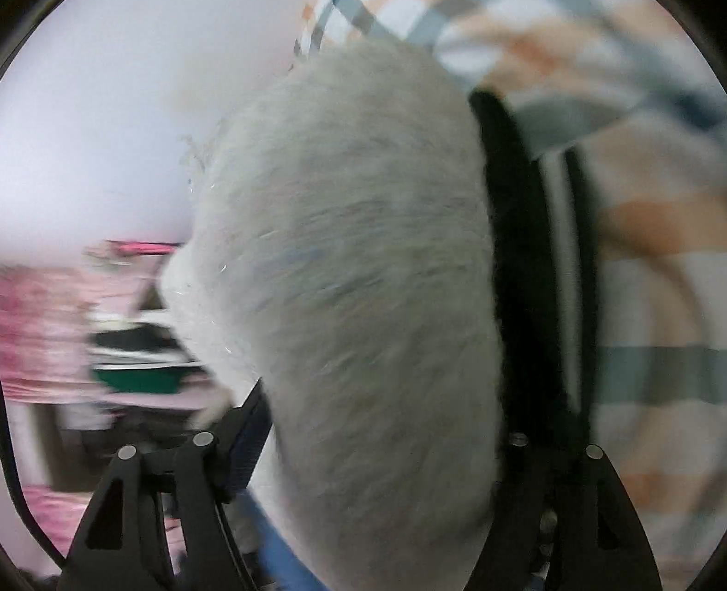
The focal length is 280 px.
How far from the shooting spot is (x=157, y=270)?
1.48 metres

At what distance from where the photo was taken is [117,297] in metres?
1.34

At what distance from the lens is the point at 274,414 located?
9.3 centimetres

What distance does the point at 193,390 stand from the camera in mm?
1499

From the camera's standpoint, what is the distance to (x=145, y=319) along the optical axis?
4.701 ft

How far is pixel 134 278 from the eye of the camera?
1.40 metres

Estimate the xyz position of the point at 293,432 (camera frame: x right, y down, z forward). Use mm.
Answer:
(-24, 47, 89)

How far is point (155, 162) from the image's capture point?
2.201 ft

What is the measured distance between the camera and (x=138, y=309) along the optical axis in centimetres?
140.7

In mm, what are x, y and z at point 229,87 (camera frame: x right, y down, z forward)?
(-312, -501, 487)

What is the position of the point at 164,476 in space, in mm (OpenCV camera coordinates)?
(-62, 56, 59)

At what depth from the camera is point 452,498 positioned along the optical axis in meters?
0.07
